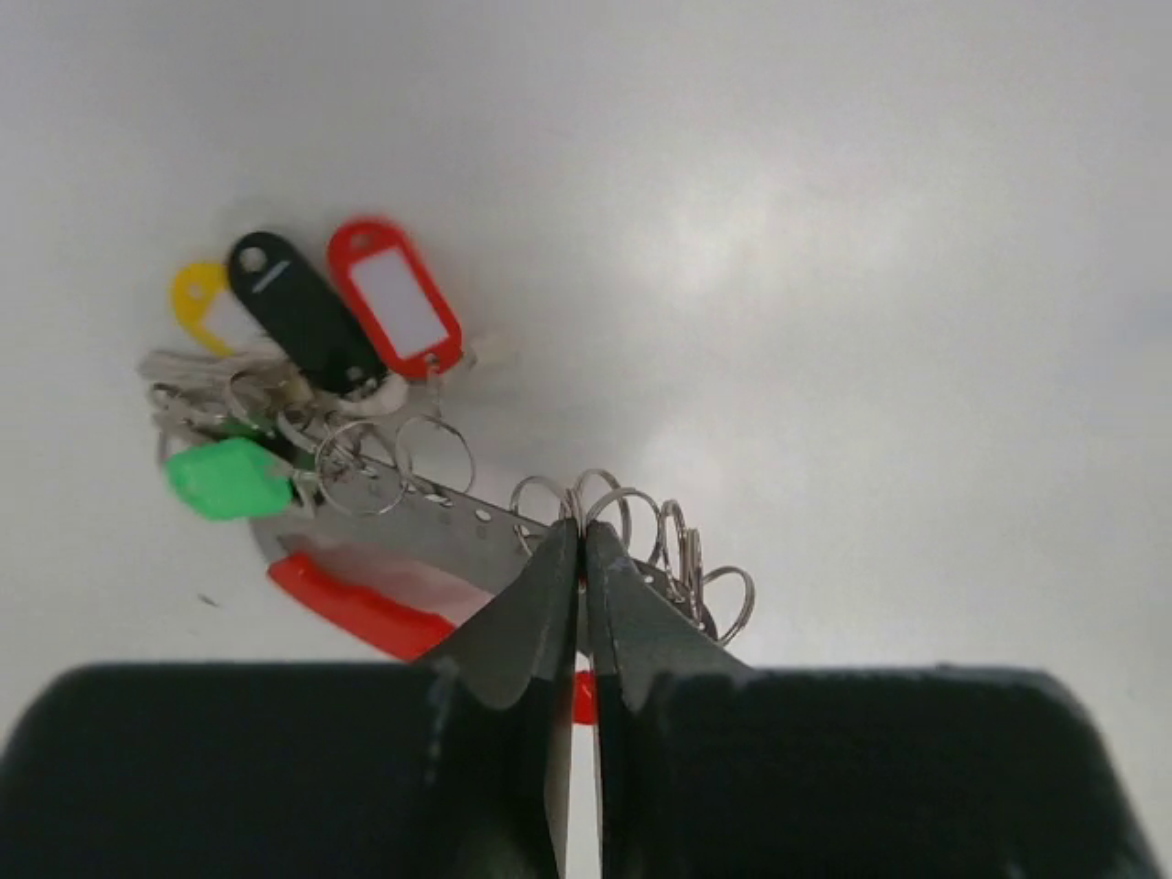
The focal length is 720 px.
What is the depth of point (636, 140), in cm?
18.2
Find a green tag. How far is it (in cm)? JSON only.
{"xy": [229, 480], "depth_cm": 17.9}
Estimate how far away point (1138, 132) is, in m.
0.19
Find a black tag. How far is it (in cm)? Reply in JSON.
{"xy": [275, 282], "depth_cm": 18.4}
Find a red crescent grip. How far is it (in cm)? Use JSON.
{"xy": [400, 630], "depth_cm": 20.8}
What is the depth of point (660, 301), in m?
0.20
